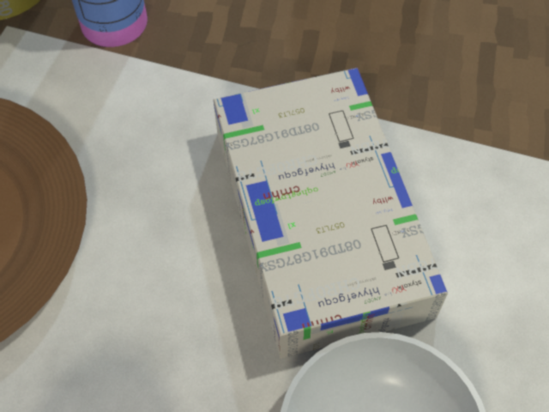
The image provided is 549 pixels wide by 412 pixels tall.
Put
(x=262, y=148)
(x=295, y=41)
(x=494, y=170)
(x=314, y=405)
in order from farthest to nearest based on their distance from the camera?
(x=295, y=41) → (x=494, y=170) → (x=262, y=148) → (x=314, y=405)

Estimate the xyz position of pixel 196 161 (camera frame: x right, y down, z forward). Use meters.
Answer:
(-0.050, -0.028, 0.508)

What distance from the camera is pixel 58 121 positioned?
0.525 meters

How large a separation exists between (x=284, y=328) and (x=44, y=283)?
14.4 cm

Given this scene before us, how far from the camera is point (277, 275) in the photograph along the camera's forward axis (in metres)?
0.427

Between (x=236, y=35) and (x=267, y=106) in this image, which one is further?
(x=236, y=35)

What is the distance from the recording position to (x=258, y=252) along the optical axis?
43.4cm

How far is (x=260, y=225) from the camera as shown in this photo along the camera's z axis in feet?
1.452

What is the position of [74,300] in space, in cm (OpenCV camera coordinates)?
(-11.6, 5.5, 46.2)

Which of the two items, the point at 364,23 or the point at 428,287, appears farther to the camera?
the point at 364,23

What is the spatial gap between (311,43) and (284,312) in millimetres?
220

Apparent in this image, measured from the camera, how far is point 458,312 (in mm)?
456

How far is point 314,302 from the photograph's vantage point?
0.419 metres

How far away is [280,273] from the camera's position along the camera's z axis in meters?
0.428

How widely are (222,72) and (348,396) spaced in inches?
9.38

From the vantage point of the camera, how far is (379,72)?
1.780 ft

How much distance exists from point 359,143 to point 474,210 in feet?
0.279
